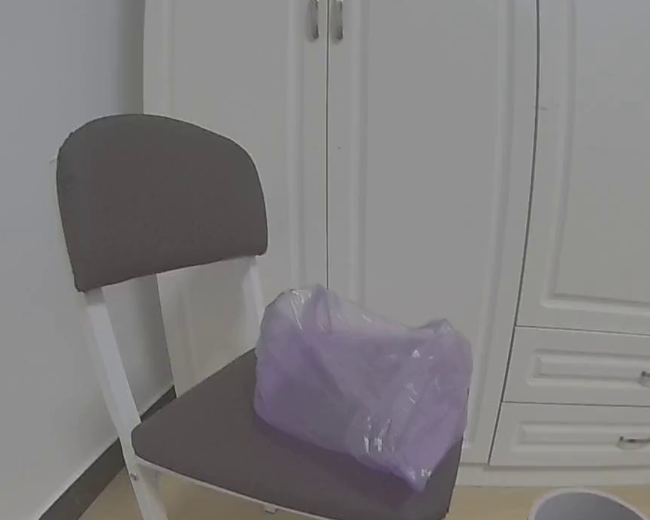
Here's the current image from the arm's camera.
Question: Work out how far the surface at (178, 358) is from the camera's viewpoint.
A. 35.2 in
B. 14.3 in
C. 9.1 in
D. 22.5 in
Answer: A. 35.2 in

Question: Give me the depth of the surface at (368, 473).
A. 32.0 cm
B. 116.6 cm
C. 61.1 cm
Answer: A. 32.0 cm

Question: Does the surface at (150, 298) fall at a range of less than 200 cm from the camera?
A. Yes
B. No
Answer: A. Yes

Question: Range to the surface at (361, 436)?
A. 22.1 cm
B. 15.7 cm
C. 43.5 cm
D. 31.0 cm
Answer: D. 31.0 cm

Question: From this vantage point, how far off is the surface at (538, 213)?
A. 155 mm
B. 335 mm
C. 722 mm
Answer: C. 722 mm

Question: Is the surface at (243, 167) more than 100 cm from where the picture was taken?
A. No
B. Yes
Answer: A. No

